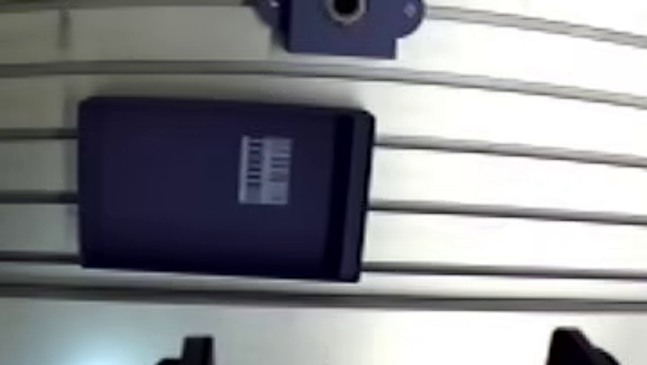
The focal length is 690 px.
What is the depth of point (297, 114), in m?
0.491
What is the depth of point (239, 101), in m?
0.490
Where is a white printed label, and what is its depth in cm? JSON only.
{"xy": [265, 178], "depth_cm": 50.8}
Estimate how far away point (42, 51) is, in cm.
48.0
